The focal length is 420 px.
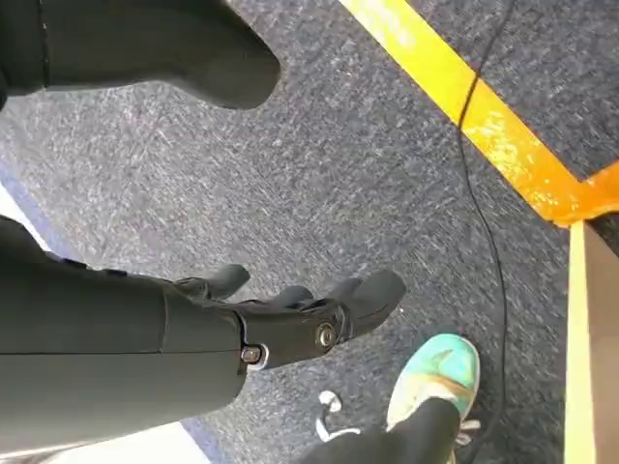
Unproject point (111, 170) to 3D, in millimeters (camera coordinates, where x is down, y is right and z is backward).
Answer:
(-153, -493, -1016)

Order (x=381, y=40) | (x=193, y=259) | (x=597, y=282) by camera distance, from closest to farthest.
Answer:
(x=597, y=282) → (x=381, y=40) → (x=193, y=259)

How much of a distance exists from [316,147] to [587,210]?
0.397 metres

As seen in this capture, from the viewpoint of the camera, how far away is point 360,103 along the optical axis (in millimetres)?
649

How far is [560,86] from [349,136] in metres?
0.288

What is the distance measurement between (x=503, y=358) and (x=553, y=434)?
0.147m

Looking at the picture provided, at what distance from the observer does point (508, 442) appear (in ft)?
2.377

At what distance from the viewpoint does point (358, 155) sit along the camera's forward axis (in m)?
0.680

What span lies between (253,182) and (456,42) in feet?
1.372

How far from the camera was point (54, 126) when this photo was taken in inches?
42.20

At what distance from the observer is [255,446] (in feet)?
3.633

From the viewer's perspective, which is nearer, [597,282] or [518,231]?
[597,282]

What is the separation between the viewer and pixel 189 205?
0.918m

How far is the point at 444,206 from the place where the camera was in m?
0.640

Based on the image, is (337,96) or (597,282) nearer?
(597,282)

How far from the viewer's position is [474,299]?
0.667m

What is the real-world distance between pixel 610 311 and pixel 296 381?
0.682 m

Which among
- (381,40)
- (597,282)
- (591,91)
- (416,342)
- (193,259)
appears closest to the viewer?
(597,282)

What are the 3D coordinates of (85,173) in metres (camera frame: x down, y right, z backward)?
(-0.156, -0.595, -1.077)

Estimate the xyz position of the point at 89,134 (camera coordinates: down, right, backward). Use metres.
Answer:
(-0.242, -0.547, -1.009)

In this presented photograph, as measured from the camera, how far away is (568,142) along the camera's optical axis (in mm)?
535

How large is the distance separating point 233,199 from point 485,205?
470 mm

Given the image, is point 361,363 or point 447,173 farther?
point 361,363
